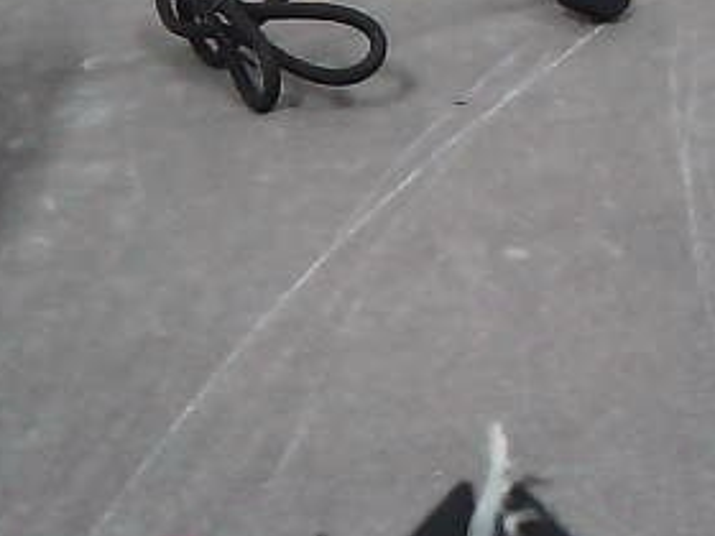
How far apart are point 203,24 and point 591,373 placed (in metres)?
0.276

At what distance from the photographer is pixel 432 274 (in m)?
0.374

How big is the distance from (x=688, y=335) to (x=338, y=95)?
0.725ft

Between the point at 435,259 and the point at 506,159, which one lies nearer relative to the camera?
the point at 435,259

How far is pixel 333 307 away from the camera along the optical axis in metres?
0.366

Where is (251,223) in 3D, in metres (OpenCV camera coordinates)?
(-0.037, -0.016, 0.417)

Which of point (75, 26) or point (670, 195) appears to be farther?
point (75, 26)

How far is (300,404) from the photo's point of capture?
32.8cm

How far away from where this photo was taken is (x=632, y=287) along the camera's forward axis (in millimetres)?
354

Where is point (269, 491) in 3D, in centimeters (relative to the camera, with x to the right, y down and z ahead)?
(-2.2, 5.8, 30.1)

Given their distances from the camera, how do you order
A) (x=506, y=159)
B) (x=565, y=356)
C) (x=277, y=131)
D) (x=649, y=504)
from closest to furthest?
(x=649, y=504) → (x=565, y=356) → (x=506, y=159) → (x=277, y=131)

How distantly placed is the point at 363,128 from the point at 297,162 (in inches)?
1.35

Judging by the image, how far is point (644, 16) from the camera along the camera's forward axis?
0.533 metres

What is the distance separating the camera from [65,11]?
0.624 m

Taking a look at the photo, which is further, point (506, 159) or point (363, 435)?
point (506, 159)

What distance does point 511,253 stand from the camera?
0.378 meters

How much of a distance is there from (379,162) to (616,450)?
0.184 metres

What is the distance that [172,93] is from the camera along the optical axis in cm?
52.2

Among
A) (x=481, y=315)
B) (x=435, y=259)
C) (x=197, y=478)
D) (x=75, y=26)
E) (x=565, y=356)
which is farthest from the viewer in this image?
(x=75, y=26)

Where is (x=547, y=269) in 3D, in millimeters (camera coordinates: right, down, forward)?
(61, 0, 368)

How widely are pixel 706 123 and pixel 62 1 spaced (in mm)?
361

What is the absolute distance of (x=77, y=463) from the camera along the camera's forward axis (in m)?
0.321

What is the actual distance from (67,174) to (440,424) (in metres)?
0.218
